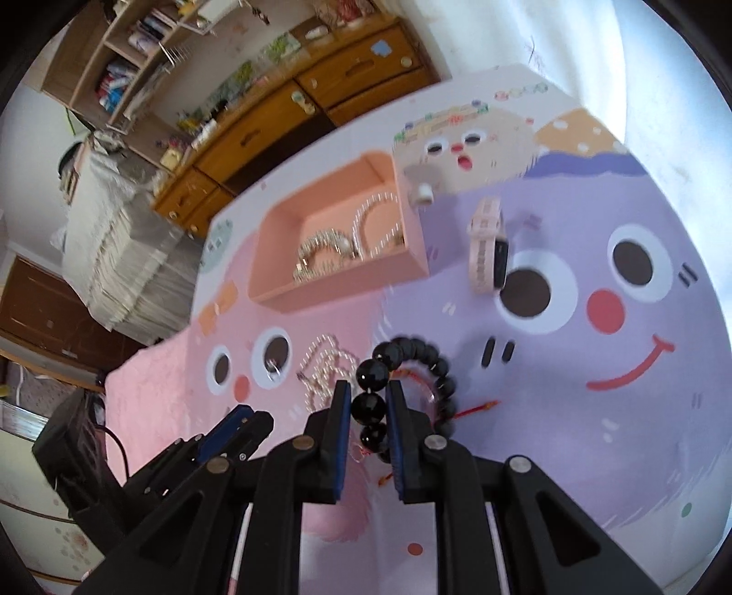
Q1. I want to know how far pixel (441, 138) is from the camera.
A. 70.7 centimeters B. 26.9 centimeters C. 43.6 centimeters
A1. B

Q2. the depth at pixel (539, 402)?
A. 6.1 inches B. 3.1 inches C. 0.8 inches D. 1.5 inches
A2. A

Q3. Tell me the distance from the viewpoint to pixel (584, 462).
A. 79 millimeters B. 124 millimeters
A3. B

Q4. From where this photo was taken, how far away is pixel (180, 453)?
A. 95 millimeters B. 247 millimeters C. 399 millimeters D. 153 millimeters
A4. D

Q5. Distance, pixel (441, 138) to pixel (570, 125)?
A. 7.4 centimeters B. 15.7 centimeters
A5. B

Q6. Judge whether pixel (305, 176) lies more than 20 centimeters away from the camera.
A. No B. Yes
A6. B

